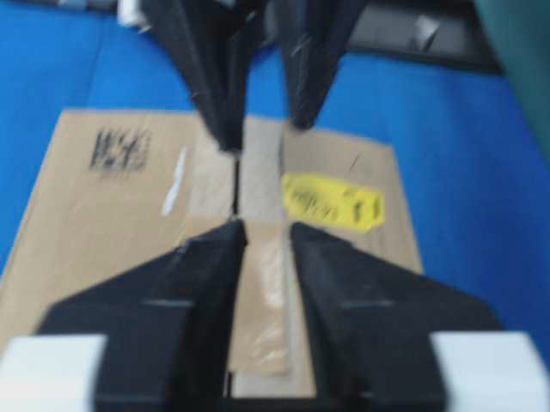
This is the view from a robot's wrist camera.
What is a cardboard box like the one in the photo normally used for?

It is normally used for packing, storing or shipping things.

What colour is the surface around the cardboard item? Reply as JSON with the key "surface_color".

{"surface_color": "blue"}

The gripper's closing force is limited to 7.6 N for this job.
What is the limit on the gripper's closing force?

The closing force is limited to 7.6 N.

Which is nearer in depth, the tape at x=262, y=300 or pixel x=401, y=34?

the tape at x=262, y=300

Find the real distance, not the image one, between pixel x=339, y=252 and pixel x=188, y=203. Use cm. A rough figure will do.

19 centimeters

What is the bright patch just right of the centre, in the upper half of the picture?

A yellow label with dark markings

Quick one: depth of pixel x=437, y=359 in cm? A rough figure will do.

7 centimeters

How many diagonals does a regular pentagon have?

A regular pentagon has five diagonals.

Checking: how far is pixel x=398, y=329 from my camera right now in cm? A rough figure will do.

8 centimeters

